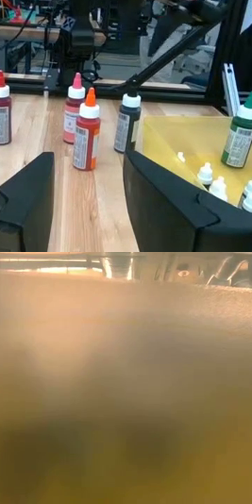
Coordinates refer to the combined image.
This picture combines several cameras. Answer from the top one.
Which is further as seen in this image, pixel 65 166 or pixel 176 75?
pixel 176 75

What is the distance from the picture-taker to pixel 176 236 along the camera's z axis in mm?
72

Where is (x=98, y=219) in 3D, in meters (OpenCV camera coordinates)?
(-0.033, 0.108, 0.358)

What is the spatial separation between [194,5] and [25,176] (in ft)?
1.432

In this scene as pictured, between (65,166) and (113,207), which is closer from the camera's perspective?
(113,207)

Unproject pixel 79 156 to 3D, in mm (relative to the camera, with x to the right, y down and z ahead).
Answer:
(-68, 44, 441)

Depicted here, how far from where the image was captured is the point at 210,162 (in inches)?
20.82

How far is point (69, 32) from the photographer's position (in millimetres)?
658

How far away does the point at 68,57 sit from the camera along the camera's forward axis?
695mm

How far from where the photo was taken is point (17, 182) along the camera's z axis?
0.250 feet

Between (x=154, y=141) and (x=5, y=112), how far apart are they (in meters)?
0.231

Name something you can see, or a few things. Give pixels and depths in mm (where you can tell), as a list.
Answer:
- flat yellow plastic tray (173,137)
- green-capped bottle (243,133): 507 mm

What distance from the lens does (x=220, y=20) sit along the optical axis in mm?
478

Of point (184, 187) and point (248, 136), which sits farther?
point (248, 136)

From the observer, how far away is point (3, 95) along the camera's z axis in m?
0.449

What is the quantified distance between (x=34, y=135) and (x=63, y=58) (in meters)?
0.246

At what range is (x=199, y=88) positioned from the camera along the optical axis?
0.879m

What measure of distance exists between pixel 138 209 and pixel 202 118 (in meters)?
0.444
